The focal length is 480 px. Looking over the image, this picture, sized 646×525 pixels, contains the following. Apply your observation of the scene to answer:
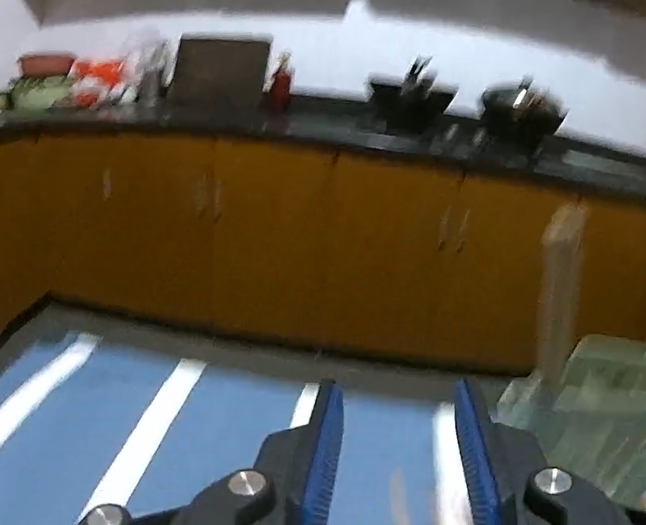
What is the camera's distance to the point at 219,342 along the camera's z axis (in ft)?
5.515

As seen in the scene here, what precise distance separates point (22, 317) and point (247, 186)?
42.03 inches

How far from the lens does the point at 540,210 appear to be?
1329 millimetres

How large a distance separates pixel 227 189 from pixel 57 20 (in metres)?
1.528

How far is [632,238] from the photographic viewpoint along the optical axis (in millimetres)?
1294

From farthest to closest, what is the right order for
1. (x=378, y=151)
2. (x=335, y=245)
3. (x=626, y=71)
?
(x=626, y=71)
(x=335, y=245)
(x=378, y=151)

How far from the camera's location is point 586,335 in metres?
1.446

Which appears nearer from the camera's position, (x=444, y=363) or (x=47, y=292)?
(x=444, y=363)

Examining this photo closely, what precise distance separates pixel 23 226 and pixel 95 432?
1.522m

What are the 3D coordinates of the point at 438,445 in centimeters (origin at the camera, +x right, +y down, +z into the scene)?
(9.9, 16.4, 39.5)

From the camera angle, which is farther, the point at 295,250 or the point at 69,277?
the point at 69,277

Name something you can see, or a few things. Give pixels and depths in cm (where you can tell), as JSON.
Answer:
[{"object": "flat wooden handle", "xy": [558, 300], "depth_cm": 18.9}, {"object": "blue-and-white striped tablecloth", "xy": [216, 471]}]

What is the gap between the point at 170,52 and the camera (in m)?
1.888

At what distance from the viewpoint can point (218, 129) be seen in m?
1.402

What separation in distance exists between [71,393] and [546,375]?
16.20 inches

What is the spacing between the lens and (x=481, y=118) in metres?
1.571

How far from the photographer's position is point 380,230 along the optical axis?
1.437 meters

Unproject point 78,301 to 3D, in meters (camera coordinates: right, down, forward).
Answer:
(-0.996, 0.147, 1.740)
